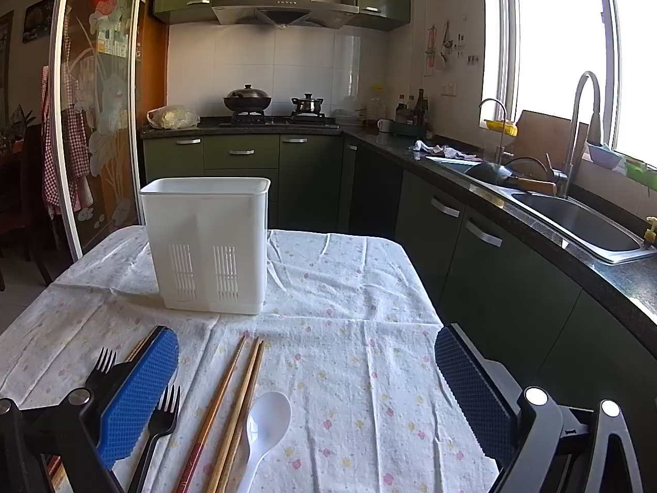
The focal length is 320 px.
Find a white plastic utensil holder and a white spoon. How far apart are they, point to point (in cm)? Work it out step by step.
White plastic utensil holder: at (209, 243), depth ≈ 34.1 cm
White spoon: at (254, 454), depth ≈ 21.6 cm
Offset across the image ≈ 18.5 cm
Depth offset = 34.1 - 21.6 = 12.5 cm
Distance = √(offset across the image² + depth offset²) = √(18.5² + 12.5²) = 22.3 cm
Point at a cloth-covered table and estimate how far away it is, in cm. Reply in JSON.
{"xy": [357, 367], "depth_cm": 31.5}
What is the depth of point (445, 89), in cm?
162.4
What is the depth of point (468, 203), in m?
0.713
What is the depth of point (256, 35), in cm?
202.7
